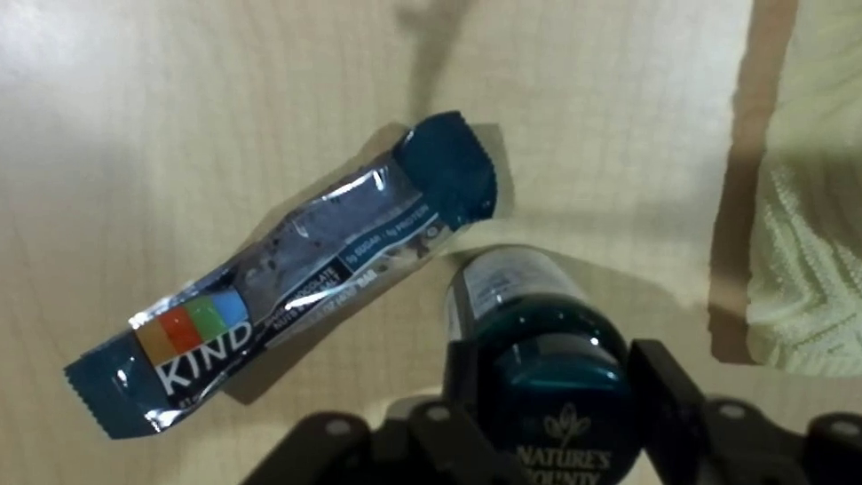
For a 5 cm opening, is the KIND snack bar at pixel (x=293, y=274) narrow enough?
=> Yep.
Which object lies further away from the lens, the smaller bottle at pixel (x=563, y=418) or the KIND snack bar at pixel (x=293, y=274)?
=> Of the smaller bottle at pixel (x=563, y=418) and the KIND snack bar at pixel (x=293, y=274), the one farther from the camera is the KIND snack bar.
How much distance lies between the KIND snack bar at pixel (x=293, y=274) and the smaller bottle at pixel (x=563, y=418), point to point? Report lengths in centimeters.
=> distance from the KIND snack bar at pixel (x=293, y=274) to the smaller bottle at pixel (x=563, y=418) is roughly 11.5 cm
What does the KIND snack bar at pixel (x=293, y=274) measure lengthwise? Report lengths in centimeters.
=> The true length of the KIND snack bar at pixel (x=293, y=274), not its pixel size, is 15.4 cm.
